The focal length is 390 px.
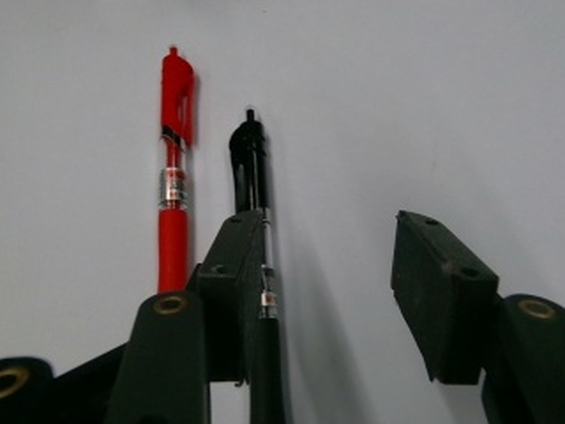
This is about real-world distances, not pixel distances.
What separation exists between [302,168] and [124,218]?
8.1cm

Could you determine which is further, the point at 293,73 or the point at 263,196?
the point at 293,73

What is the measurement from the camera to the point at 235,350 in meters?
0.08

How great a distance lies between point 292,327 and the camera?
0.469 feet

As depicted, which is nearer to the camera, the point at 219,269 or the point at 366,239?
the point at 219,269

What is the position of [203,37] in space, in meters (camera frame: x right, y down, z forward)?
(-0.043, -0.095, 0.209)

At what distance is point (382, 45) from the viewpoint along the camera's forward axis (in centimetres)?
19.5

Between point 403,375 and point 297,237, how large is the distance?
64 millimetres

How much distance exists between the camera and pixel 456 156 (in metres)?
0.17

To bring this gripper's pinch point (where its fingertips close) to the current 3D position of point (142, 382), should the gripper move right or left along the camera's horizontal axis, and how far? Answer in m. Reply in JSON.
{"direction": "left", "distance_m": 0.031}

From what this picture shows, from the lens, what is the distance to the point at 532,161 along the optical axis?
0.16 m

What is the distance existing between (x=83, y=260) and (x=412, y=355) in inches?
5.34

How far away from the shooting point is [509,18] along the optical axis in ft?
0.64

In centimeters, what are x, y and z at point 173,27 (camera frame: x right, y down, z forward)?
(-6.1, -10.3, 21.4)

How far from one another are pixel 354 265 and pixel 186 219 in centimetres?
7.0

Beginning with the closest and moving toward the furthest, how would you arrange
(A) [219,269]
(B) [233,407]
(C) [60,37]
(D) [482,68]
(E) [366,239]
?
(A) [219,269] < (B) [233,407] < (E) [366,239] < (D) [482,68] < (C) [60,37]

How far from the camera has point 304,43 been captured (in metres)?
0.20

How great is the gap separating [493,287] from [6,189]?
7.96 inches

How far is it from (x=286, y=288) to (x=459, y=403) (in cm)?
7.1

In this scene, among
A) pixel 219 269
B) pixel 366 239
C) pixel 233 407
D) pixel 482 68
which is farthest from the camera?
pixel 482 68

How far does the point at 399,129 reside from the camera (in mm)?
173

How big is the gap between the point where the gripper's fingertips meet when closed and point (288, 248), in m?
0.04

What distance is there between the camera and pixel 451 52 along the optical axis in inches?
7.46

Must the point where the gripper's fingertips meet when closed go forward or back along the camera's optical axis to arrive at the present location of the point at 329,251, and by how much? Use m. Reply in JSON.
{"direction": "forward", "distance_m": 0.041}

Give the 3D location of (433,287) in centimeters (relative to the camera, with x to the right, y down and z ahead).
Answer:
(3.1, 1.6, 7.9)

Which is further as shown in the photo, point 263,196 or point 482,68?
point 482,68

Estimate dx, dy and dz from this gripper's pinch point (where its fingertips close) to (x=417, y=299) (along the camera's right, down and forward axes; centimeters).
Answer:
(2.0, 1.4, -2.5)
